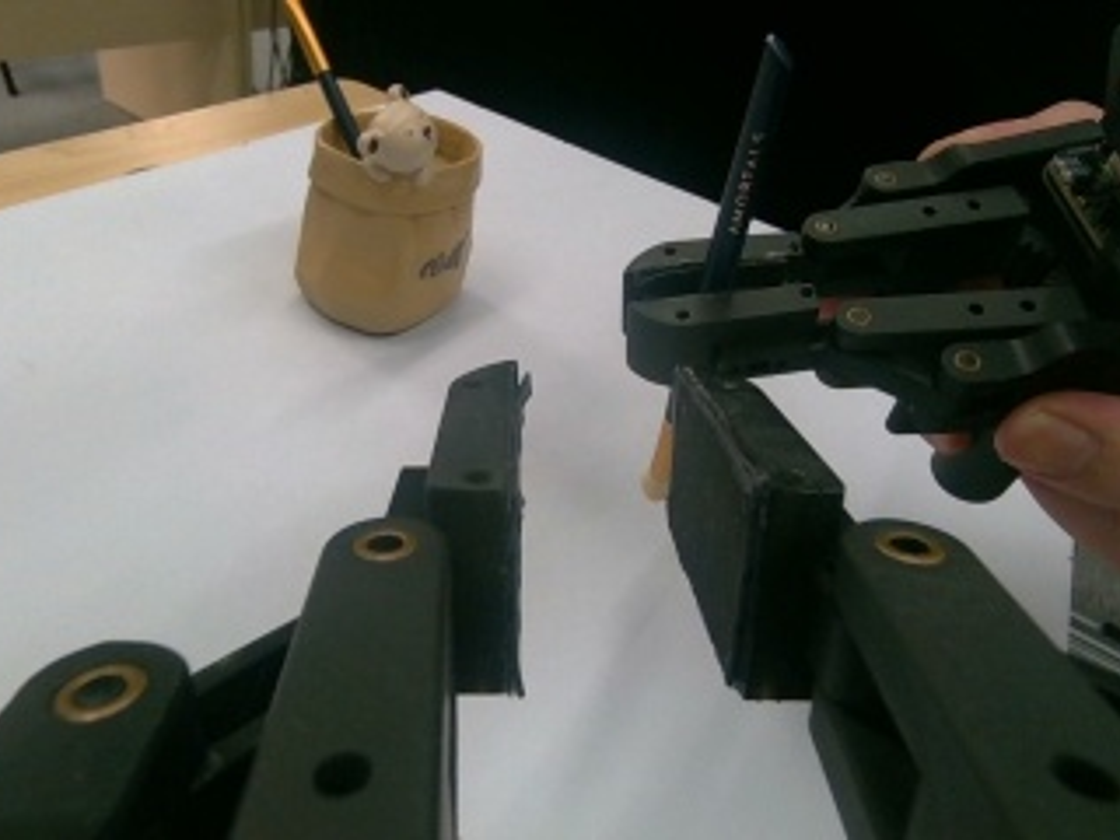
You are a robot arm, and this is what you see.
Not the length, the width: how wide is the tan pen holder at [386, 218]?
~2.9in
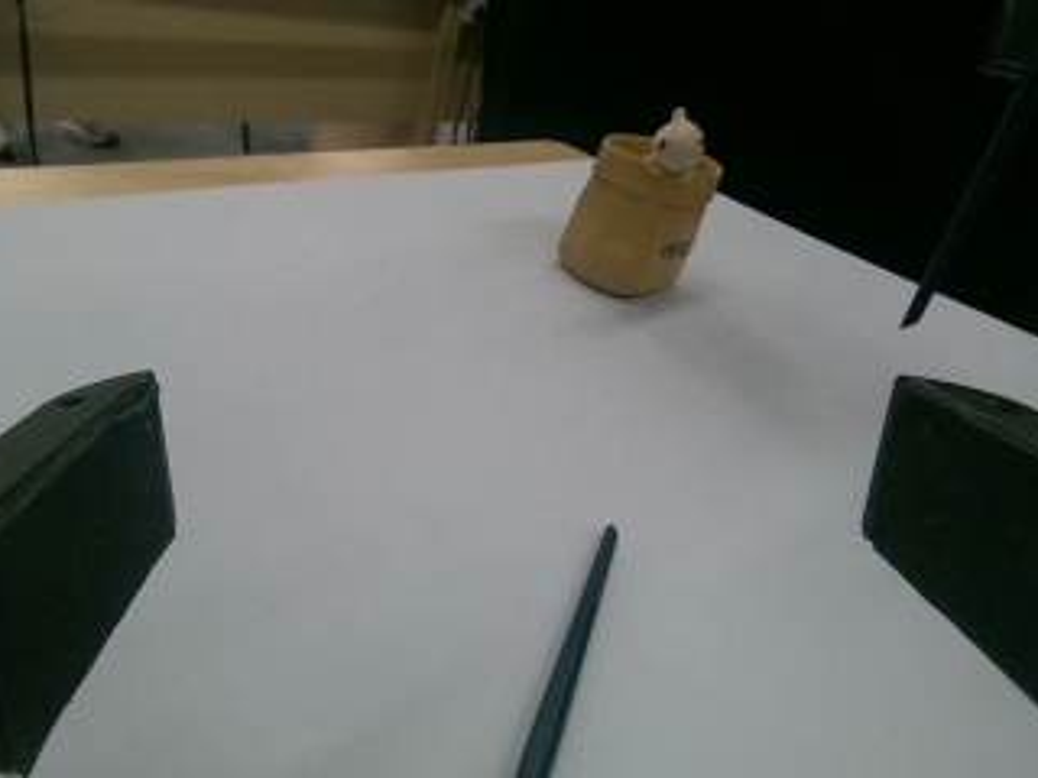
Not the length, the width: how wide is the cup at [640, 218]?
~2.8in
